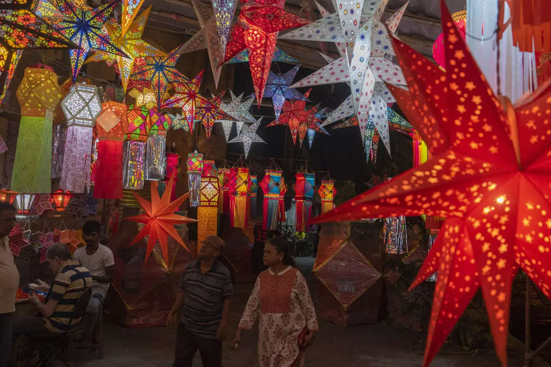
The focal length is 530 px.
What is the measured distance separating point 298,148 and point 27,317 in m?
13.6

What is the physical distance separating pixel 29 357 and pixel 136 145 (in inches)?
101

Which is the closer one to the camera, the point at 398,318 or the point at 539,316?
the point at 539,316

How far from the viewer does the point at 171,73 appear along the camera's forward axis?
6.18m

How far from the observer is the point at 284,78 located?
8.59 meters

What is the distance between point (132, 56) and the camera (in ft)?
17.6

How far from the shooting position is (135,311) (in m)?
7.95

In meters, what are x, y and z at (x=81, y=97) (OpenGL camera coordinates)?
(-1.81, 0.81, -5.01)

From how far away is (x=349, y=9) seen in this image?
2815 millimetres

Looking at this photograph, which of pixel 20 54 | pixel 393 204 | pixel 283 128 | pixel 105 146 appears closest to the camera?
pixel 393 204

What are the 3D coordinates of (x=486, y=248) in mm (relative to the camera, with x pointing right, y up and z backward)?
(485, -149, -1212)

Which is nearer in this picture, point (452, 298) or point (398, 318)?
point (452, 298)

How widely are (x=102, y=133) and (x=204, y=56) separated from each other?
23.2 ft

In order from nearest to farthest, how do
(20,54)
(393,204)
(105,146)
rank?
(393,204) < (20,54) < (105,146)

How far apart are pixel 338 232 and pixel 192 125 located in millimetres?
3187

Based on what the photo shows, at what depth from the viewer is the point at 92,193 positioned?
838cm

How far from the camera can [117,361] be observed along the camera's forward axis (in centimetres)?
615

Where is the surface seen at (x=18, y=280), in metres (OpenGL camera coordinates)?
(-2.07, -0.78, -4.38)

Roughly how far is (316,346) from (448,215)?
648 cm

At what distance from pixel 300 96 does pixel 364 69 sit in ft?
15.7

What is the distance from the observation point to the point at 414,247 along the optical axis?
28.8ft

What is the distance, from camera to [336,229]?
9046 mm
